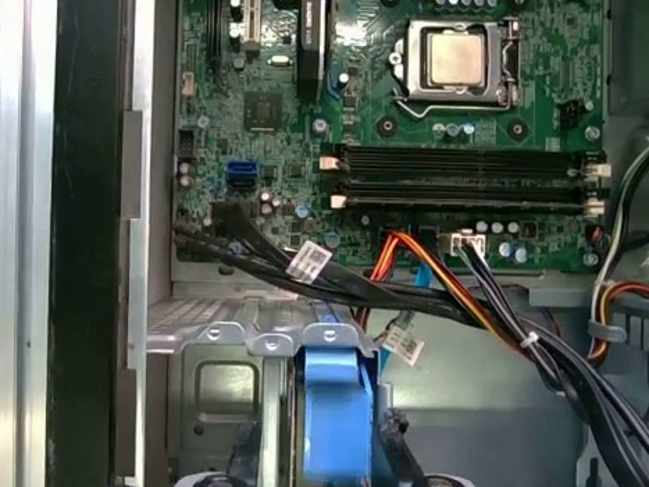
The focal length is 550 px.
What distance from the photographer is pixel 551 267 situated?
329 millimetres

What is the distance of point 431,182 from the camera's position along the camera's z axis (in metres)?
0.315

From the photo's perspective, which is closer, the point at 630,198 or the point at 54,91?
the point at 54,91

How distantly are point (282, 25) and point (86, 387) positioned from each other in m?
0.234

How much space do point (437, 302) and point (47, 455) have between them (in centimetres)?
18.0

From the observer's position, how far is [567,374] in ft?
0.872

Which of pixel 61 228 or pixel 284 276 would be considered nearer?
pixel 61 228

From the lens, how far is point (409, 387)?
0.338m

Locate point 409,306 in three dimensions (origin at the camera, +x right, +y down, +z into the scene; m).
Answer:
(0.040, 0.030, 0.265)

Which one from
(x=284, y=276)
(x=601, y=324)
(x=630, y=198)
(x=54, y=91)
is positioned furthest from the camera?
(x=630, y=198)

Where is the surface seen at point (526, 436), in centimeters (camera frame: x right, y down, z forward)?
(12.2, 11.7, 34.4)

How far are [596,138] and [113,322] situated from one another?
0.946ft

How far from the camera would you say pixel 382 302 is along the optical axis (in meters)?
0.258

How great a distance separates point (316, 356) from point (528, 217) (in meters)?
0.199

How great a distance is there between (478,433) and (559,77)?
0.216m

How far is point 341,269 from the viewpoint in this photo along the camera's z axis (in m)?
0.246

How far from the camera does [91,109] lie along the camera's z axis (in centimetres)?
15.0

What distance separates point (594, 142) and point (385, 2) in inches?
5.72

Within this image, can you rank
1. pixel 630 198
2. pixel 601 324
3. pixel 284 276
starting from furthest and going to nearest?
pixel 630 198, pixel 601 324, pixel 284 276

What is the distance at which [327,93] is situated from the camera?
0.314 meters

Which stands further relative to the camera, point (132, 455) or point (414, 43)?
point (414, 43)

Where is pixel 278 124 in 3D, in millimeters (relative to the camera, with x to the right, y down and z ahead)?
(-26, -68, 311)

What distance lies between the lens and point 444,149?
313mm
